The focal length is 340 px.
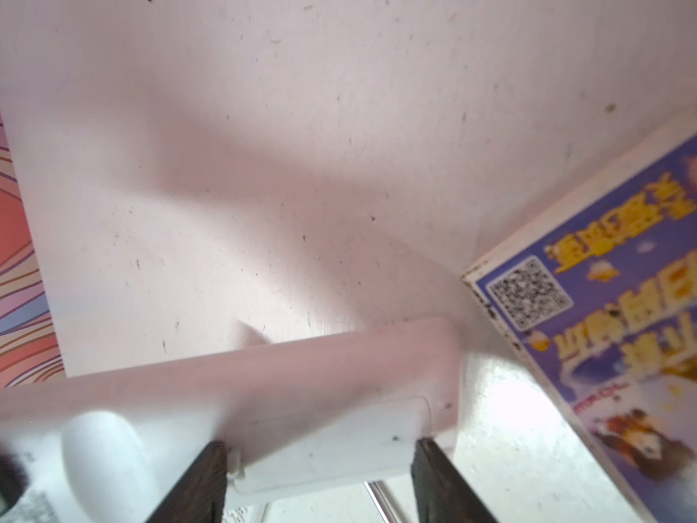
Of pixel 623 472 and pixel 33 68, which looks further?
pixel 33 68

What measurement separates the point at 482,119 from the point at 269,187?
0.092 metres

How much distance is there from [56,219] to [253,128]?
1.081ft

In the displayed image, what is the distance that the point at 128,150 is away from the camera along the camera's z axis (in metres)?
0.219

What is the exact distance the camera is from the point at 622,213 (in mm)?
76

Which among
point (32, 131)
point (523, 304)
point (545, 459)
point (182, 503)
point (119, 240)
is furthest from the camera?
point (32, 131)

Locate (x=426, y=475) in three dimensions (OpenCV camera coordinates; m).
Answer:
(0.019, 0.049, 0.083)

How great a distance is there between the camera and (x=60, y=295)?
1.281 feet

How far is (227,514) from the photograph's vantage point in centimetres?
21.2

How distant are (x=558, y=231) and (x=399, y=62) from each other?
6.8 cm

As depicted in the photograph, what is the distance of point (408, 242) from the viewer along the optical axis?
122 millimetres

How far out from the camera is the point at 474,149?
104mm

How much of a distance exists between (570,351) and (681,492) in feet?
0.113

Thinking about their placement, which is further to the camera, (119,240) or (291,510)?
(119,240)

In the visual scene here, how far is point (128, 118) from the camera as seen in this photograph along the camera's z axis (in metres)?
0.210

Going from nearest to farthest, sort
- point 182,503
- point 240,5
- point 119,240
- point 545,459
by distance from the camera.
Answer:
point 182,503 → point 545,459 → point 240,5 → point 119,240

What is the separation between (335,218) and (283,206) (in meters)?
0.029

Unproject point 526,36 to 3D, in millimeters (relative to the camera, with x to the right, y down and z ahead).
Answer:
(45, -54, 91)

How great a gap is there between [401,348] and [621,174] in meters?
0.064

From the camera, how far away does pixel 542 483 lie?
116 millimetres

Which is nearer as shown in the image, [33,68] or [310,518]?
[310,518]

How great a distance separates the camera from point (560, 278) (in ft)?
0.276

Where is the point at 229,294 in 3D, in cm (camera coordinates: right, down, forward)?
(-7.0, 1.8, 18.9)
